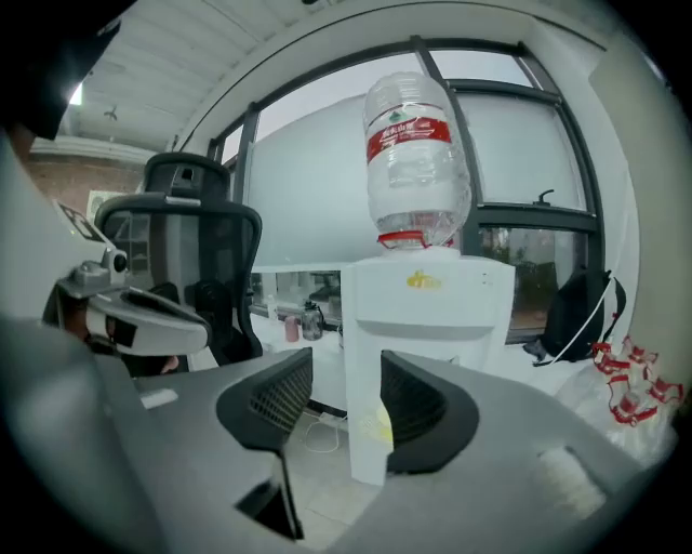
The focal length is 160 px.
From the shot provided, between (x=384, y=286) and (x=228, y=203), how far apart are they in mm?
477

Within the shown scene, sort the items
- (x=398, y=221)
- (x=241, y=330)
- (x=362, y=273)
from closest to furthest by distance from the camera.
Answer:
1. (x=362, y=273)
2. (x=398, y=221)
3. (x=241, y=330)

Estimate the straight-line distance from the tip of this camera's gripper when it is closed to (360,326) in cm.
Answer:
18.9

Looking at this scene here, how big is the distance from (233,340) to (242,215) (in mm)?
441

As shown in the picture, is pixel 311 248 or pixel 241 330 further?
pixel 311 248

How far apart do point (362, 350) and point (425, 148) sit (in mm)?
392

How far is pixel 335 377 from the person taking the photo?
589mm

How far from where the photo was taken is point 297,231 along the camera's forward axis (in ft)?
3.497

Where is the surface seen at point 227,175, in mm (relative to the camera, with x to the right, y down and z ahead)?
(-395, -318, 417)

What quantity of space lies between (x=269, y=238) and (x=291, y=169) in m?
0.540

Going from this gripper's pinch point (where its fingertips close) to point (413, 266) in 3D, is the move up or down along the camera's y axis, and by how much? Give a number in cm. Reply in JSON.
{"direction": "up", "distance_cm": 6.2}

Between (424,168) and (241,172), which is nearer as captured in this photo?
(424,168)

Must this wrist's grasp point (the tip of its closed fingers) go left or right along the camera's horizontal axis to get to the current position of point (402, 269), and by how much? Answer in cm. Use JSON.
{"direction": "right", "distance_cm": 8.8}

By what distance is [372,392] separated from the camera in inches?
12.01

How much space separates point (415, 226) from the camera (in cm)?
27.9

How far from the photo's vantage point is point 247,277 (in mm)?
525

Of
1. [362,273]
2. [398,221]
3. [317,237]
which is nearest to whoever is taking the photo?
[362,273]

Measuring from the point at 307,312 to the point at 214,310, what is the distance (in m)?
0.489

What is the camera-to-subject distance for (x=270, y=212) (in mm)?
1147

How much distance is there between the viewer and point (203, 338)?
0.105m

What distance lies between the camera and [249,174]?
1227mm

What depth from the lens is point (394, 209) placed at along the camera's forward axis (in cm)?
29.2

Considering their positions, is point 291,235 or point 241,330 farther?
point 291,235

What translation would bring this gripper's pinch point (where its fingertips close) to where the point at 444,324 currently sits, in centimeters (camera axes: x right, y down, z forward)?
(15.3, 2.4, 11.5)

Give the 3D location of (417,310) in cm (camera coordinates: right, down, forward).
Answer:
(10.5, 5.6, 23.4)

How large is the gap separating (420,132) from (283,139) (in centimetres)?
131.3

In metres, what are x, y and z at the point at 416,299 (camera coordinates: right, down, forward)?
(0.102, 0.039, 0.234)
